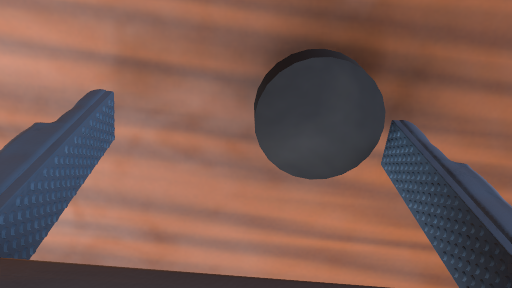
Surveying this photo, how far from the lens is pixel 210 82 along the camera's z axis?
0.22 meters

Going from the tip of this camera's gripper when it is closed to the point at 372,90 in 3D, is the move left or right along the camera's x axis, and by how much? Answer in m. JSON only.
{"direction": "right", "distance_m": 0.049}

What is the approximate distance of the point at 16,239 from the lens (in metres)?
0.12

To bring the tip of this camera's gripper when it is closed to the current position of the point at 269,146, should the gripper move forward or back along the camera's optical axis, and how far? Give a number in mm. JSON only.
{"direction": "back", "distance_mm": 19}

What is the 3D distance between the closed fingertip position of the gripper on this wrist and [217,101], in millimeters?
30

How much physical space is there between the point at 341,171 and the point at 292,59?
54 millimetres

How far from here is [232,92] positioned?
0.736 feet

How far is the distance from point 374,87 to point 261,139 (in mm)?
52

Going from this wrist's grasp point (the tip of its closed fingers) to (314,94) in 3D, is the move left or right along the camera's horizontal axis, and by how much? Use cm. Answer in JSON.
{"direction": "right", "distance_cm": 2.5}

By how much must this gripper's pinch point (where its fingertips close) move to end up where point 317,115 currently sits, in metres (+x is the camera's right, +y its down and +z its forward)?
(0.027, -0.005, -0.027)

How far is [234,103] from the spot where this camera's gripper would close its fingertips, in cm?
2.5

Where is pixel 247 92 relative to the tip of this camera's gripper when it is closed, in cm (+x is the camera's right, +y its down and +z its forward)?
(-0.3, -1.9, 1.6)

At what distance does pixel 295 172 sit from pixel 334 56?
0.05 m

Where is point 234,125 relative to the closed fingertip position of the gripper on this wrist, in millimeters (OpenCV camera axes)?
(-10, -3, 23)

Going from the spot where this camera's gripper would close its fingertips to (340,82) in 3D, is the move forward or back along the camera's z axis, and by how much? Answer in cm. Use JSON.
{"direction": "back", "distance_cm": 3.2}

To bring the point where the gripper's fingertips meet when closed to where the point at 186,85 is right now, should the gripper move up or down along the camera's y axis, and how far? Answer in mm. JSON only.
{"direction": "up", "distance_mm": 23}

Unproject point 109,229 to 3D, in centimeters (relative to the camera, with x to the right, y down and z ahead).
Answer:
(-8.5, 5.0, 25.6)

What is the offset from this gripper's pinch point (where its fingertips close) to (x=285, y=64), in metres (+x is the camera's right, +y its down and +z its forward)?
(0.014, -0.026, -0.025)

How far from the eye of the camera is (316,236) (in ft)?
0.86

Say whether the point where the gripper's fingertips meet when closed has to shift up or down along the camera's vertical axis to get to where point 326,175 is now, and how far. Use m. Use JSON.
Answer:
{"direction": "down", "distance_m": 0.021}
